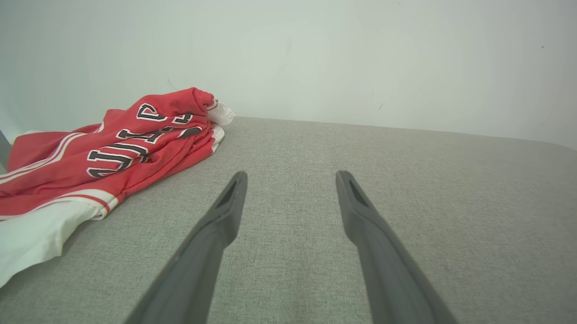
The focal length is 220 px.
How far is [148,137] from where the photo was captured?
0.878 feet

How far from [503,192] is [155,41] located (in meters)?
0.81

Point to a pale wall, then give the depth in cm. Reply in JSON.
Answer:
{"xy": [316, 53], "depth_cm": 58.7}

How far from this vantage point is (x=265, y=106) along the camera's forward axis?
2.172 feet

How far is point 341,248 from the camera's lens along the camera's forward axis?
209 millimetres

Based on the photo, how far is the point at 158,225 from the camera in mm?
221

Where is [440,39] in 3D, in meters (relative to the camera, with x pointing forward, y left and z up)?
(0.554, -0.388, 0.312)

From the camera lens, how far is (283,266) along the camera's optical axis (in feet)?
0.64

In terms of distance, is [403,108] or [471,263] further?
[403,108]

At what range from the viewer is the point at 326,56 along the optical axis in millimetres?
588

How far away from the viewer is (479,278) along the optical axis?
19.1 cm

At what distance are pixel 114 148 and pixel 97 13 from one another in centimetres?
57.3

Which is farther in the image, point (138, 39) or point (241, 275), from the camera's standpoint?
point (138, 39)

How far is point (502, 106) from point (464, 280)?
69.4 cm

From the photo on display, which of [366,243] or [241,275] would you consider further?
[241,275]

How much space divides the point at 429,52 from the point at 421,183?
1.504 feet

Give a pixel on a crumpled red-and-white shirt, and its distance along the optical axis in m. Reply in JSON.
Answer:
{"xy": [104, 153], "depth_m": 0.241}

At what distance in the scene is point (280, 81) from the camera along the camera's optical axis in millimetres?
625

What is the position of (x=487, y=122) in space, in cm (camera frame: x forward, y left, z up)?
(64.8, -60.4, 12.1)
